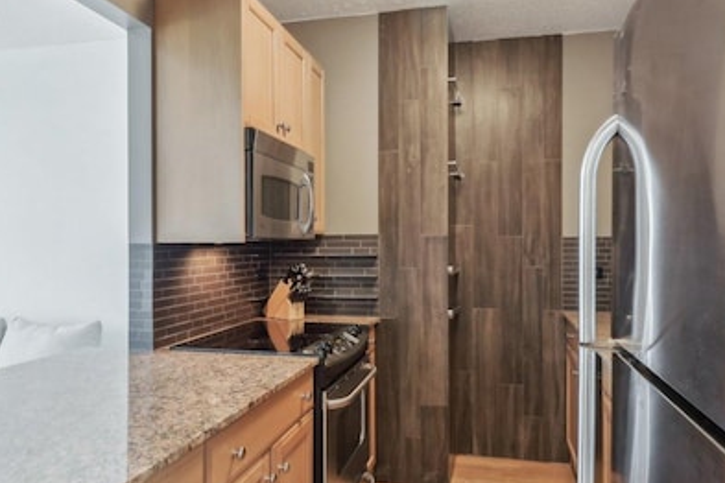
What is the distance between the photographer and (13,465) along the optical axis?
0.98 m

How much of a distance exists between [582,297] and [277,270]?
238 centimetres

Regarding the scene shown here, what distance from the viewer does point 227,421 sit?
1269 mm

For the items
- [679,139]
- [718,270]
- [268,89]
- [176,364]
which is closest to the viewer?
[718,270]

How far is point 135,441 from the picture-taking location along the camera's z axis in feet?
3.60

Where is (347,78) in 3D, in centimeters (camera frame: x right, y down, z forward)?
(-9, -94, 318)

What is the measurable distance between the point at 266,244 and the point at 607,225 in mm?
2075

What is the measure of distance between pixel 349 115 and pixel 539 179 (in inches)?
49.0

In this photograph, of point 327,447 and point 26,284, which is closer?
point 327,447

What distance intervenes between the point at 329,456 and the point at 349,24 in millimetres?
2359

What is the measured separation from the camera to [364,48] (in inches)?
124

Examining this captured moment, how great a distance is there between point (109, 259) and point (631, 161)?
284cm

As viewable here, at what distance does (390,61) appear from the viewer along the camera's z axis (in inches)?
122

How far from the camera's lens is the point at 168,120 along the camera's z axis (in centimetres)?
216

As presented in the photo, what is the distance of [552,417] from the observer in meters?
3.34

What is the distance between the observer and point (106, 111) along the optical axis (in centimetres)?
307

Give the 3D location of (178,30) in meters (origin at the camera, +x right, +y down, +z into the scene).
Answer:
(-0.71, -0.82, 2.14)

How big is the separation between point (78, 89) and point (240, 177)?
5.35ft

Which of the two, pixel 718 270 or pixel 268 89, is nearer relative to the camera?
pixel 718 270

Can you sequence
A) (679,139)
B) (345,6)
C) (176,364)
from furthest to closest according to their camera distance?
(345,6)
(176,364)
(679,139)

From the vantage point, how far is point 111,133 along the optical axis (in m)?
3.05

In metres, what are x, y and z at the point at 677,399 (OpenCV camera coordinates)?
(0.49, 0.24, 0.84)

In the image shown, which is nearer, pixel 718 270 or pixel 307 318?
pixel 718 270
